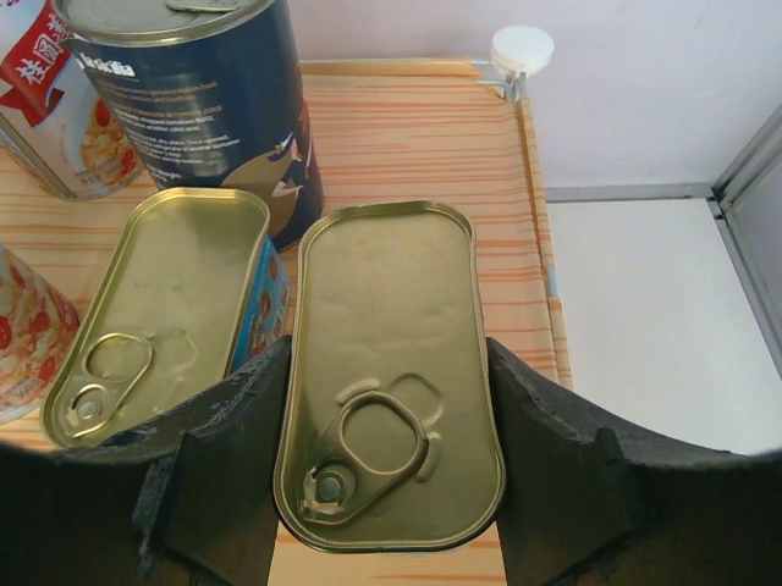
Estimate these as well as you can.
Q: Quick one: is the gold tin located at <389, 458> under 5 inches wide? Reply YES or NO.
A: YES.
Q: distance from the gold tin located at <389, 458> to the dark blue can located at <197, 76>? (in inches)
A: 5.2
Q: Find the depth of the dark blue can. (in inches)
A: 6.0
